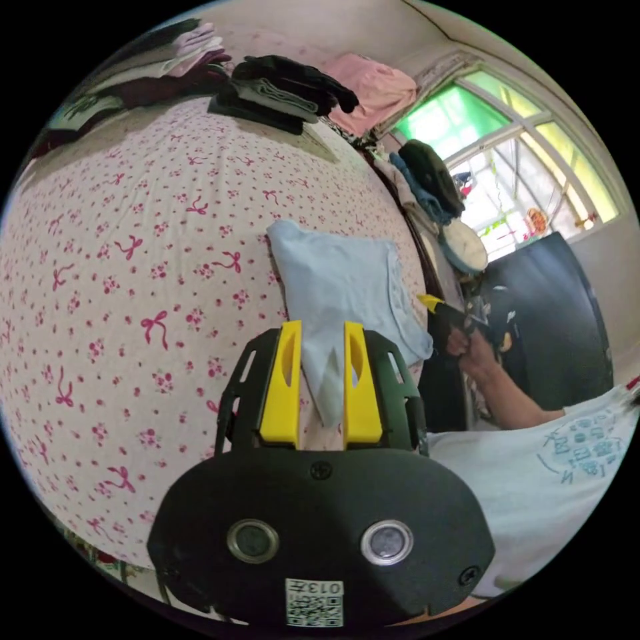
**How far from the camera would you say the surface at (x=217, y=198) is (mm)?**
171

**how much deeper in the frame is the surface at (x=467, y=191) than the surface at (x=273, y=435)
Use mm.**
2136

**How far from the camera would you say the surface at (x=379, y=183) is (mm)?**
533

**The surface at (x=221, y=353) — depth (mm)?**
143

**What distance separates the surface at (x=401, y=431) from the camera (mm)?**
61

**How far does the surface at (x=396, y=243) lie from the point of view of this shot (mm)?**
423

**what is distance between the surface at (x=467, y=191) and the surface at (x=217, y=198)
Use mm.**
4058

